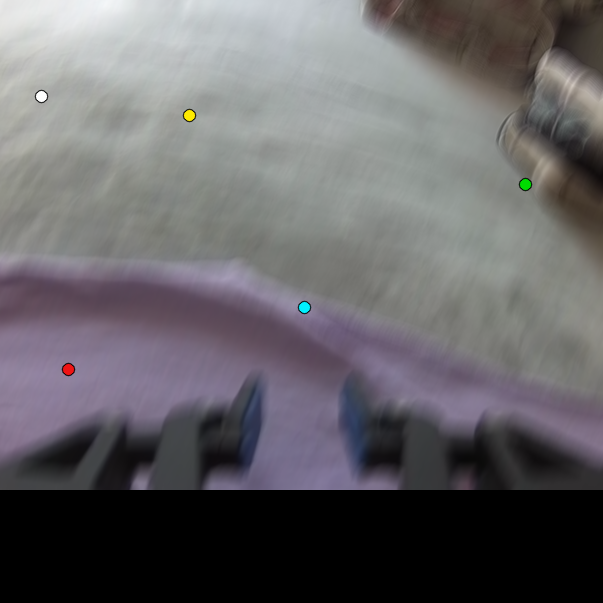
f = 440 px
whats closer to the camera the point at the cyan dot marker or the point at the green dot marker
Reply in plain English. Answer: The nearer one is the point at the cyan dot marker.
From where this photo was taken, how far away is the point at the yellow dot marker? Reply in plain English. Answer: 13.7 inches.
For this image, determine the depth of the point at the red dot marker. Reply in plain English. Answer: Depth: 6.2 inches.
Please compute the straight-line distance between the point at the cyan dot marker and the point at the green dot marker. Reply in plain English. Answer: I get 15.5 inches.
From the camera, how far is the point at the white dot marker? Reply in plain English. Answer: Maybe 12.2 inches.
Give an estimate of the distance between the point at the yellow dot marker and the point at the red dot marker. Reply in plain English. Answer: Best guess: 9.7 inches.
